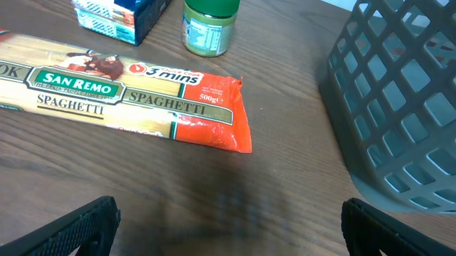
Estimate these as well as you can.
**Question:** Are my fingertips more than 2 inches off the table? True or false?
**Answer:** true

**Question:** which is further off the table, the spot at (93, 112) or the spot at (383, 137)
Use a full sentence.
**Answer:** Of the spot at (93, 112) and the spot at (383, 137), the spot at (383, 137) is higher.

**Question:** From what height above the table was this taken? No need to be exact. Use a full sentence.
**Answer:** The camera is 8 inches above the table.

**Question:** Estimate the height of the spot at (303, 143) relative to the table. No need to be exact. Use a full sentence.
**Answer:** The spot at (303, 143) is 0 inches above the table.

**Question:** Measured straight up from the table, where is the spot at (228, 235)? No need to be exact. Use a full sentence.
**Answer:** Relative to the table, the height of the spot at (228, 235) is 0 inches.

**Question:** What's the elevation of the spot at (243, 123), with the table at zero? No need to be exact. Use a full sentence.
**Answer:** Measured up from the table, the spot at (243, 123) is at 1 inch.

